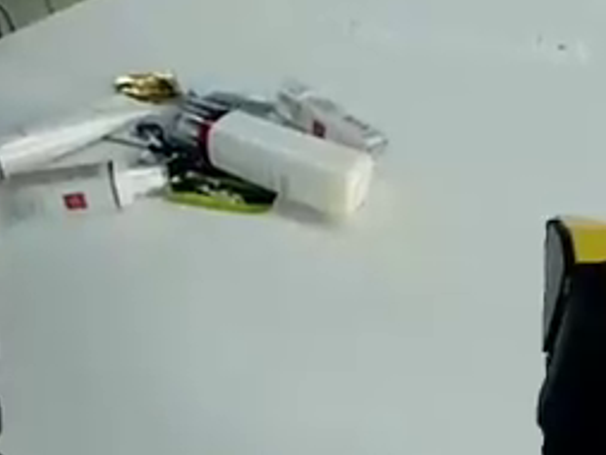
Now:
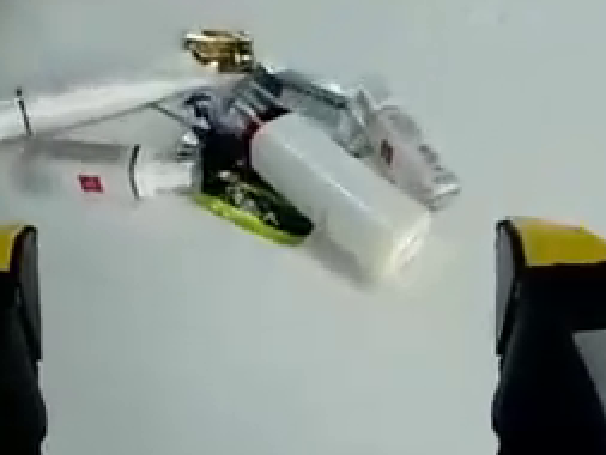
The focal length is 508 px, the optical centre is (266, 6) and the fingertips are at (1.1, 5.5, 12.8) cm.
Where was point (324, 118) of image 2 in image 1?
[257, 120]
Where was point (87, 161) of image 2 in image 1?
[70, 180]
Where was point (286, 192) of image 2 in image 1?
[246, 174]
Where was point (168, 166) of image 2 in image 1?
[142, 172]
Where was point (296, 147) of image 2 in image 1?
[248, 135]
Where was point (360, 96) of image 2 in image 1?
[282, 96]
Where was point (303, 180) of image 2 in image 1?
[260, 159]
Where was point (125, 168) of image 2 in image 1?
[106, 179]
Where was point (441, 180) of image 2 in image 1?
[370, 136]
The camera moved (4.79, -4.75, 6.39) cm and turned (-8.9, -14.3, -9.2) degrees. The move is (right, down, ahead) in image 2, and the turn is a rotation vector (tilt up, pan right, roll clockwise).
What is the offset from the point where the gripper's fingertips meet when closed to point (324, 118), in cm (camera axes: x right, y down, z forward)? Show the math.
Match in image 1: (257, 120)
Lens distortion: small
With the camera's turn undone = (257, 120) rotated by (8.9, 14.3, 9.2) degrees = (372, 48)
Parallax in y = 48 − 118 = -70 px
Pixels from centre = 48 − 6 = 42 px
Depth = (focal length × move down − pixels from centre × move ahead) / parallax = (508 × (-4.75) − 42 × 6.39) / (-70) = (-2413 − 268.38) / (-70) = -2681.38 / (-70) = 38.3 cm
Right of the camera ≈ 4.5 cm
Down from the camera ≈ 8.7 cm
Offset = (right, down, depth) − fingertips = (4.5, 8.7, 38.3) − (1.1, 5.5, 12.8) = (3.4, 3.2, 25.5) cm
If I closed now, would that point be between the fingertips? no
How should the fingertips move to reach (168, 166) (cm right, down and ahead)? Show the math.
Match in image 1: (142, 172)
Lens distortion: significant, but it mostly cancels in the depth
With the camera's turn undone = (142, 172) rotated by (8.9, 14.3, 9.2) degrees = (256, 74)
Parallax in y = 74 − 166 = -92 px
Pixels from centre = 74 − 6 = 68 px
Depth = (focal length × move down − pixels from centre × move ahead) / parallax = (508 × (-4.75) − 68 × 6.39) / (-92) = (-2413 − 434.52) / (-92) = -2847.52 / (-92) = 31.0 cm
Right of the camera ≈ -6.3 cm
Down from the camera ≈ 10.3 cm
Offset = (right, down, depth) − fingertips = (-6.3, 10.3, 31.0) − (1.1, 5.5, 12.8) = (-7.4, 4.8, 18.2) cm
If I closed now, would that point be between the fingertips? no
